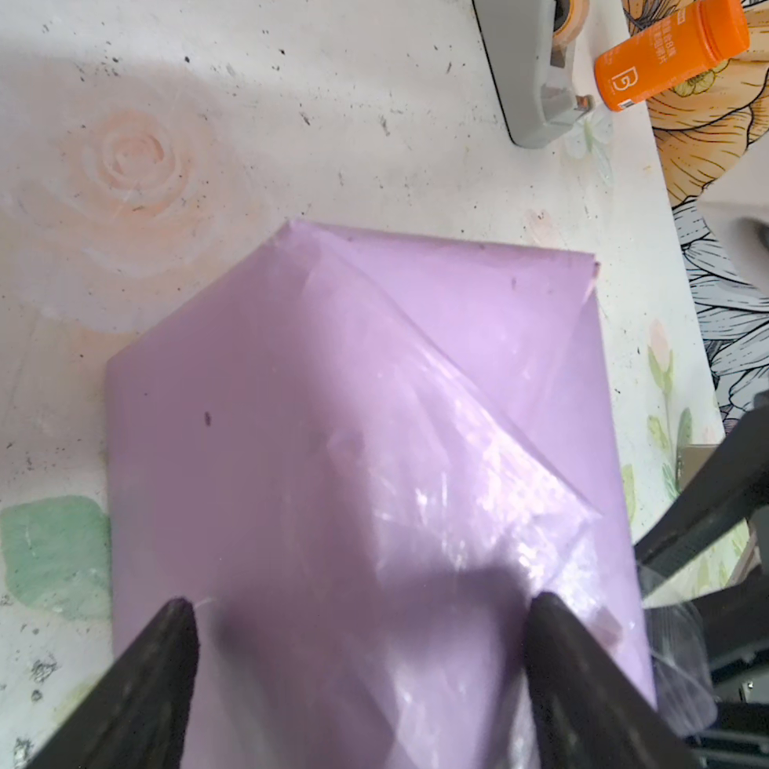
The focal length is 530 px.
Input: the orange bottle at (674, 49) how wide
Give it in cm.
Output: 5.2 centimetres
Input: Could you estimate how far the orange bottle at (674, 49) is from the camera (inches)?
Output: 17.4 inches
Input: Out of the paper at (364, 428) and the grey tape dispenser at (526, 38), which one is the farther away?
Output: The grey tape dispenser
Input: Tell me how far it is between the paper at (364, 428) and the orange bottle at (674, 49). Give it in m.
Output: 0.505 metres
